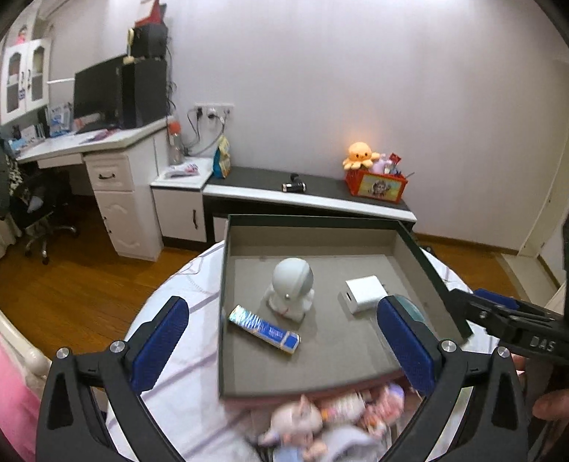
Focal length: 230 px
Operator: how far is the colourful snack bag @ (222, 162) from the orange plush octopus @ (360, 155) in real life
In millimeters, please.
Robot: 759
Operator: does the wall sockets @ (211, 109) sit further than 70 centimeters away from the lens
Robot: yep
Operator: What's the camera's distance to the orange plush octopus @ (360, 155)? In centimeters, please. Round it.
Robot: 115
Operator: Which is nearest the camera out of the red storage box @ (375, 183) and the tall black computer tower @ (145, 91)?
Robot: tall black computer tower
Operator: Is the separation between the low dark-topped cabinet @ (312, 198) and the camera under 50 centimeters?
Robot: nope
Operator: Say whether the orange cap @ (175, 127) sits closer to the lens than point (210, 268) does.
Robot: nope
